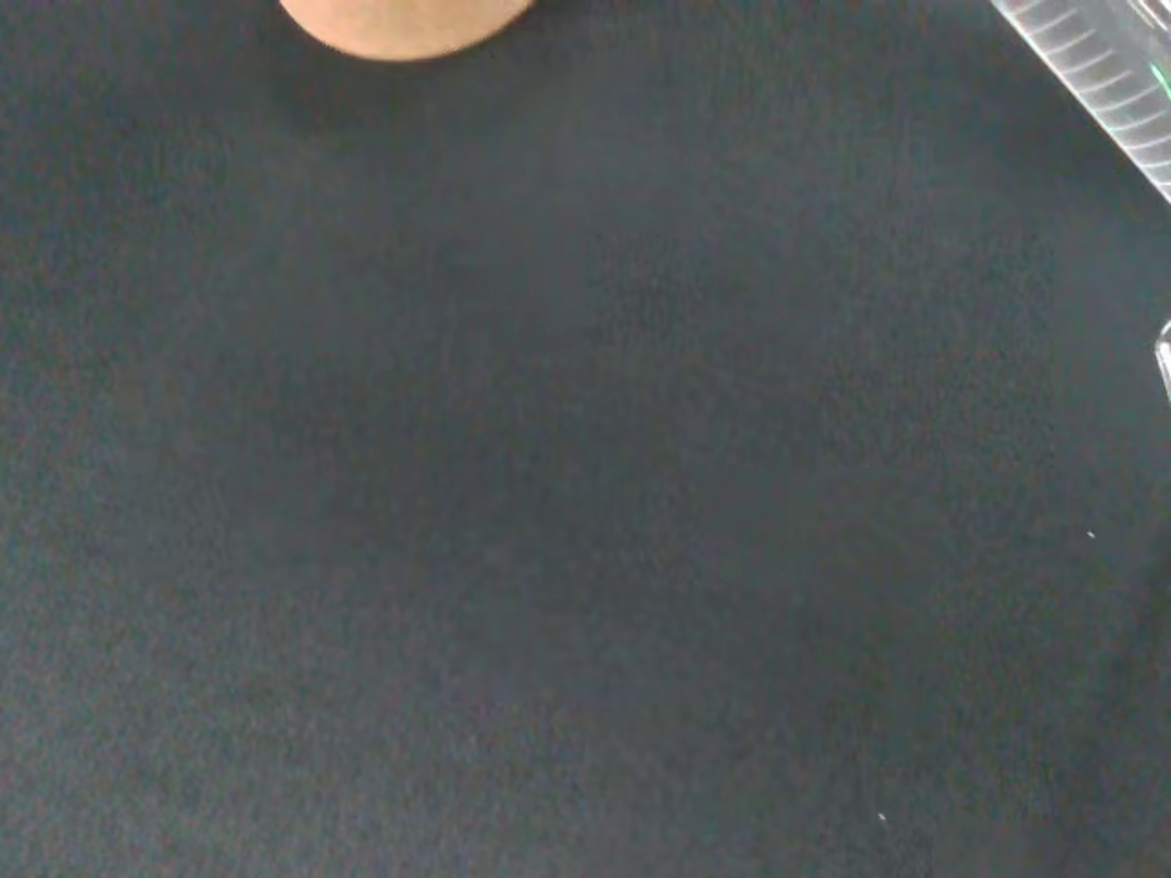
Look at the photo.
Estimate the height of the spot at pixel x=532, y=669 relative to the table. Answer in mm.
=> 0
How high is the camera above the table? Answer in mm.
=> 232
